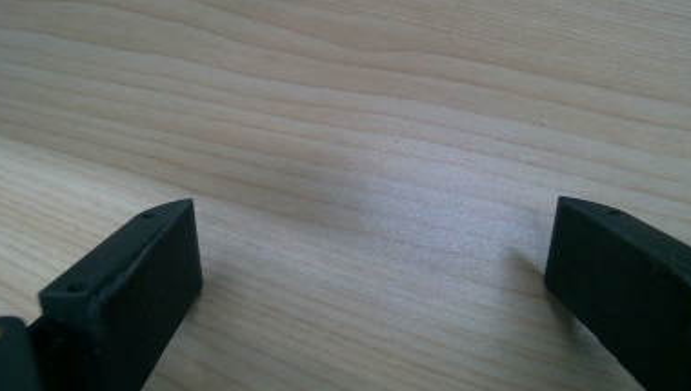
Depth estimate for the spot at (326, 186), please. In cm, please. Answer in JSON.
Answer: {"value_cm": 10.3}
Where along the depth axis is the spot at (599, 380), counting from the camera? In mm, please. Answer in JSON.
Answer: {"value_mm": 85}
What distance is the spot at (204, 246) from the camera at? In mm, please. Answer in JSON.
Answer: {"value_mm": 95}
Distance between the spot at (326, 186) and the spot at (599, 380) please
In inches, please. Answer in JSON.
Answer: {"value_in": 2.9}
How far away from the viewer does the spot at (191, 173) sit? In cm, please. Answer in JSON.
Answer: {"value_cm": 10.4}
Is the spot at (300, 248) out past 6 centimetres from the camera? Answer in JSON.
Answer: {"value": true}
